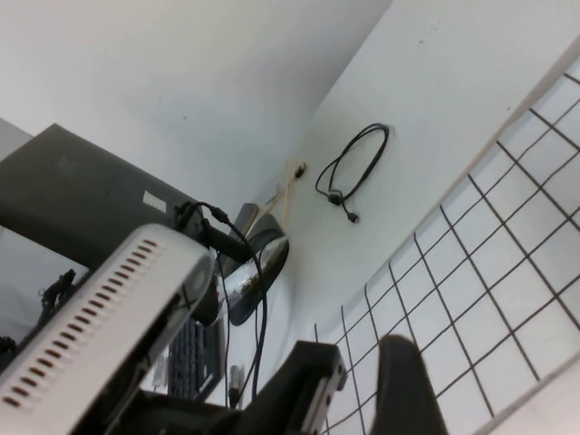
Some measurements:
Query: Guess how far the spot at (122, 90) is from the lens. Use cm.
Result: 103.8 centimetres
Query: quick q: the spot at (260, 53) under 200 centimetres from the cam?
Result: Yes
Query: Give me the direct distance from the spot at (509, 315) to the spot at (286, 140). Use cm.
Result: 78.9 centimetres
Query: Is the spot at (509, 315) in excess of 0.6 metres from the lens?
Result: No
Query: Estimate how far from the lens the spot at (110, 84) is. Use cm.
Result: 103.0 centimetres
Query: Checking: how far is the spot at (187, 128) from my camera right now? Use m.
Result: 1.095 metres
